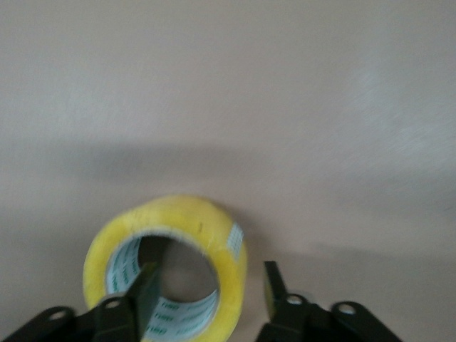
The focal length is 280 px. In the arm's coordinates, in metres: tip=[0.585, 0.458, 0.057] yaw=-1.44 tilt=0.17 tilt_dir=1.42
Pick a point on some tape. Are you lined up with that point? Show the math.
Tape: pixel (178, 213)
Spot straight below the gripper: (213, 268)
Error right in the picture ≈ -0.022 m
Error up in the picture ≈ 0.034 m
Picture right, in the arm's axes = (cos(yaw), sin(yaw)) = (cos(-1.44), sin(-1.44)) = (0.130, -0.991)
Picture up, in the arm's axes = (-sin(yaw), cos(yaw)) = (0.991, 0.130)
Move = error right × picture right + error up × picture up = -0.022 × (0.130, -0.991) + 0.034 × (0.991, 0.130) = (0.031, 0.026) m
Goal = tip + move = (0.585, 0.458) + (0.031, 0.026) = (0.616, 0.484) m
Length of the move = √(0.031² + 0.026²) = 0.040 m
Lined up (within 0.02 m)? 0.040 ≥ 0.02, so no
